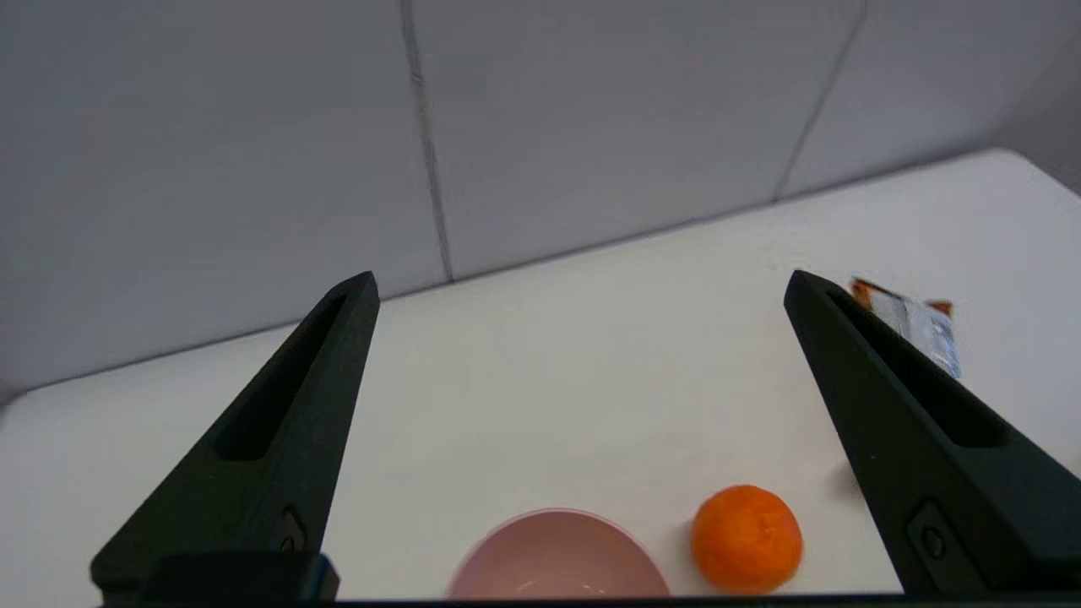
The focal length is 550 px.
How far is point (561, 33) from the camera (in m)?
0.385
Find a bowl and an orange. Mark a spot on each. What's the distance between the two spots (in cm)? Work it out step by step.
Bowl: pixel (558, 558), depth ≈ 38.8 cm
Orange: pixel (746, 538), depth ≈ 37.0 cm
Difference in the image plane ≈ 13.0 cm
Depth difference = 38.8 - 37.0 = 1.8 cm
Total distance = √(difference in the image plane² + depth difference²) = √(13.0² + 1.8²) = 13.1 cm
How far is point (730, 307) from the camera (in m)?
0.585
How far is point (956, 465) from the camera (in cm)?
7.1
